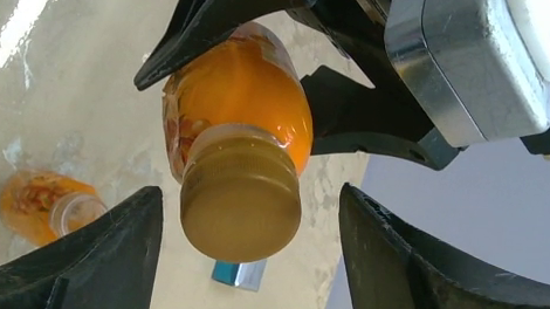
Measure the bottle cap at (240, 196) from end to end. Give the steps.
Physical size ≈ 4.4 cm
Opposite edges: (240, 136), (240, 262)
Apparent size = 262 - 136 = 126 px
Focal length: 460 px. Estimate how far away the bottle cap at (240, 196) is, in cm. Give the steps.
Distance = focal length * physical size / apparent size = 460 * 4.4 / 126 = 16.1 cm
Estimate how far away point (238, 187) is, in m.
0.14
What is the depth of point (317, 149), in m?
0.23
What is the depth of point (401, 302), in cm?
8.8
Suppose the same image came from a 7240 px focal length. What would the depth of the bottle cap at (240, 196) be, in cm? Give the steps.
Distance = focal length * physical size / apparent size = 7240 * 4.4 / 126 = 252.8 cm
